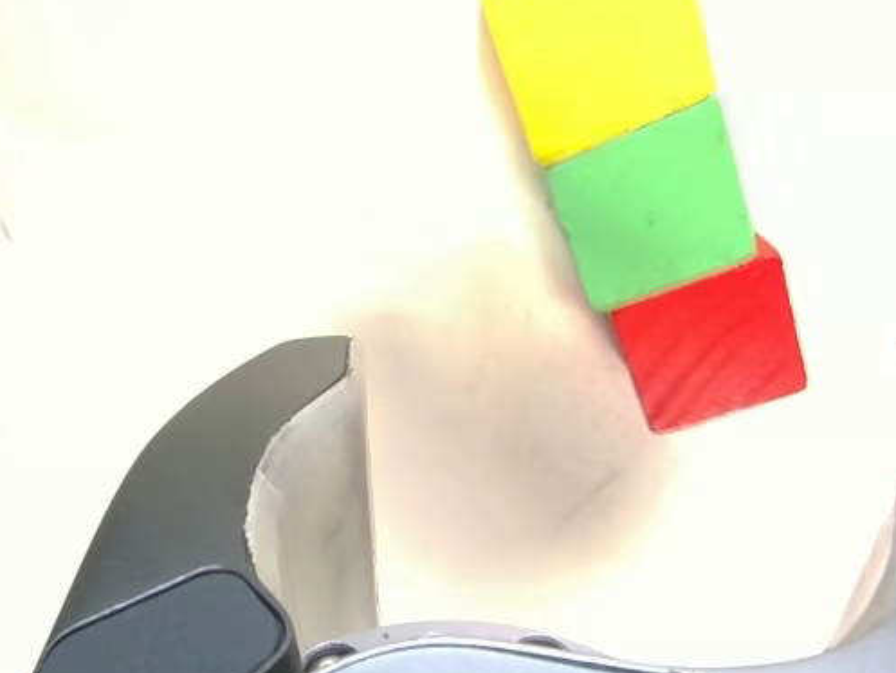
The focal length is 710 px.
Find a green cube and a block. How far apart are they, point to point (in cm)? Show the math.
Green cube: at (651, 202), depth ~ 16.2 cm
Block: at (711, 347), depth ~ 18.1 cm
Difference in the image plane ~ 3.9 cm
Depth difference = 18.1 - 16.2 = 1.9 cm
Distance = sqrt(difference in the image plane**2 + depth difference**2) = sqrt(3.9**2 + 1.9**2) = 4.3 cm
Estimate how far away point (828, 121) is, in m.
0.185
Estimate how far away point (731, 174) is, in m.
0.155
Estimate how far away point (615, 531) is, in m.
0.261
